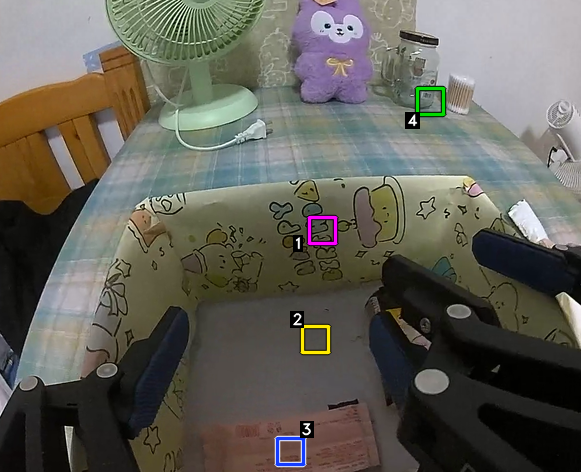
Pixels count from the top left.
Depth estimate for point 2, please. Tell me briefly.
Around 180 mm.
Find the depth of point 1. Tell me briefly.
162 mm from the camera.
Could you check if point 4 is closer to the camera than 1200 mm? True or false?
true
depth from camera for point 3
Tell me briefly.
About 124 mm.
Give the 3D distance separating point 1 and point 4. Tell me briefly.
roughly 467 mm
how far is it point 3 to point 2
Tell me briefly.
The distance is about 74 mm.
